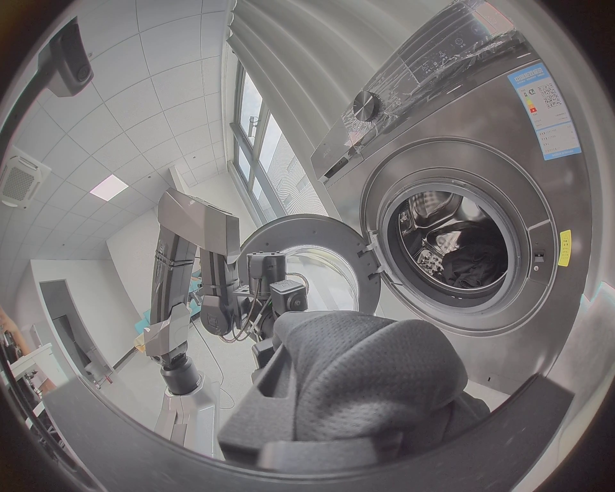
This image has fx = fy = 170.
Prompt: Relative to the camera, is the spot at <235, 233> farther off than the spot at <276, 242>? Write 1 for yes and 0 for no.
Response: 0

Prompt: Where along the depth axis is the spot at <280, 194>, counting from the camera? Roughly is fine.
Response: around 2.6 meters

Prompt: How far into the scene is the spot at <222, 176>, counting from the camera? Roughly is fine.
Response: around 3.8 meters

Prompt: What depth would a depth sensor at the camera report for the spot at <244, 176>? Roughly is fine.
Response: around 3.7 meters

Prompt: The spot at <164, 175> to the spot at <440, 164>, how far? Roughly is fine.
Response: around 4.0 meters

Prompt: Tell me the distance from the viewpoint to the spot at <440, 164>. Roughly is fine.
Response: around 0.2 meters

Prompt: Find the depth of the spot at <164, 175>. Roughly is fine.
Response: around 2.5 meters

